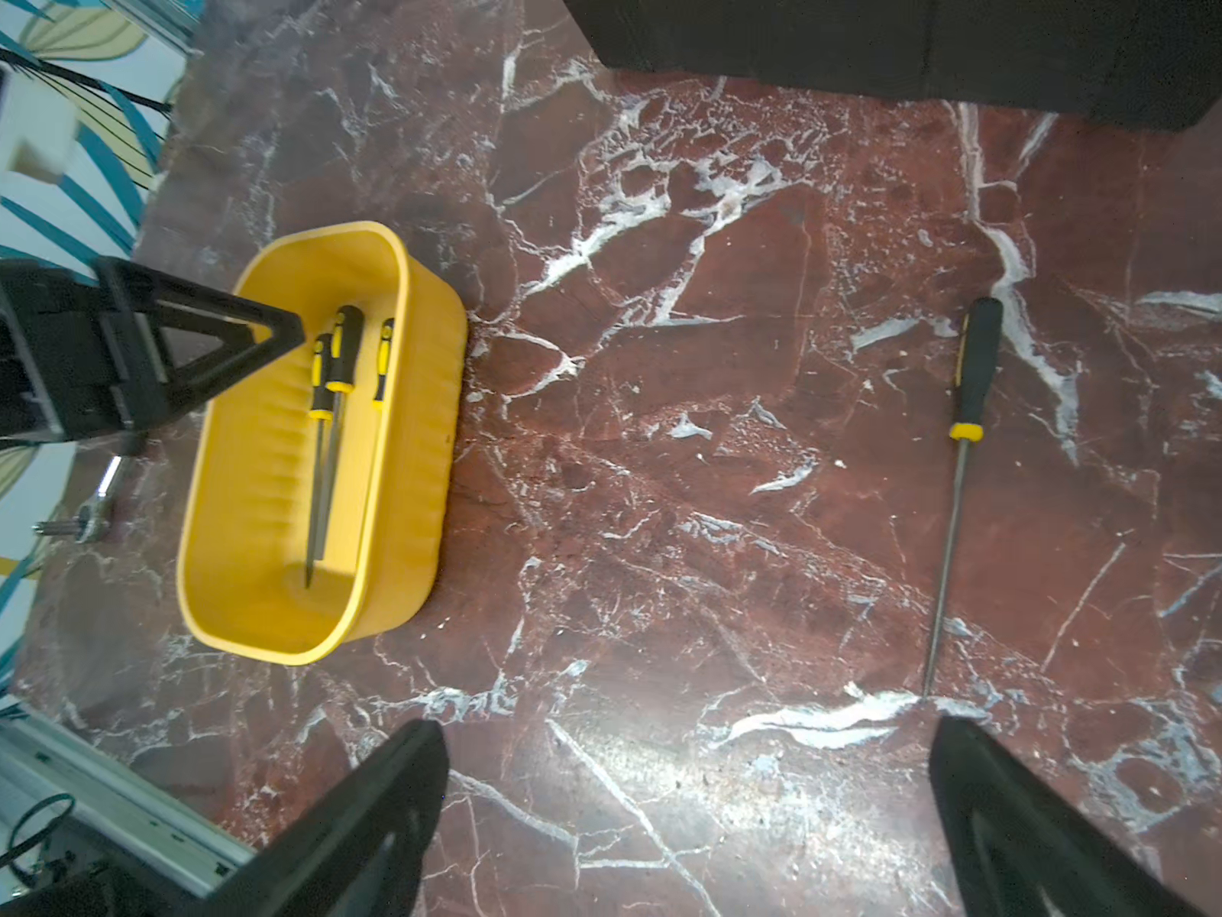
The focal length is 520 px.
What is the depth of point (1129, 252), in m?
0.233
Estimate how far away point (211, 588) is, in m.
0.334
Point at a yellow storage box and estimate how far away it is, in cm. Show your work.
Position in the image: (252, 613)
Endpoints: (205, 420), (451, 466)
Size in the image = sqrt((451 - 205)^2 + (466 - 420)^2) = 250 px
True size: about 17.1 cm
Distance from the camera = focal length * true size / size in the image = 520 * 17.1 / 250 = 35.6 cm
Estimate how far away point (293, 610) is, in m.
0.355
